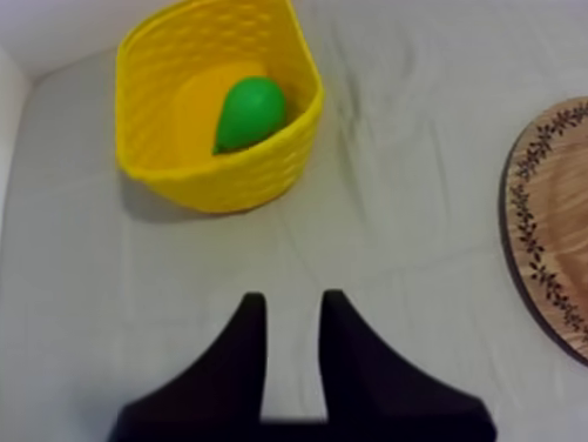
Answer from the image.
more distant of the point at (488,89) / the point at (491,330): the point at (488,89)
the point at (29,361) distance to camera: 0.438 m
the point at (488,89) / the point at (576,268) distance: 0.231 m
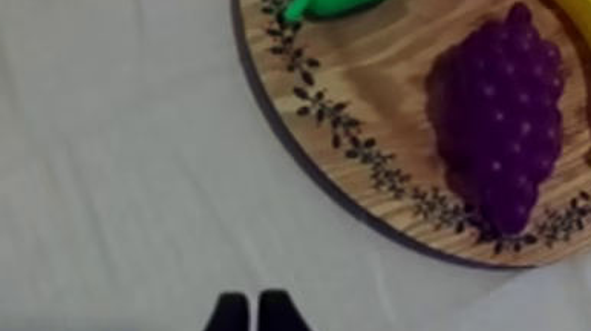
more distant of the point at (149,17) / the point at (29,224): the point at (149,17)
the point at (133,83) distance to camera: 0.326 m
the point at (559,164) / the point at (29,224) distance: 0.317 m
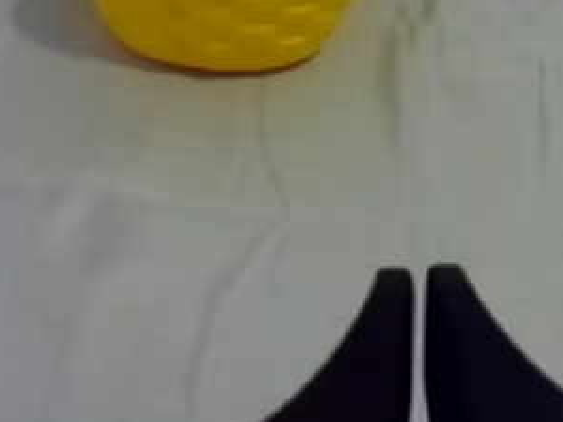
more distant of the point at (343,155) / the point at (19,251): the point at (343,155)
the point at (232,272) distance to camera: 0.342 m
the point at (232,272) / the point at (358,97) distance: 0.149 m
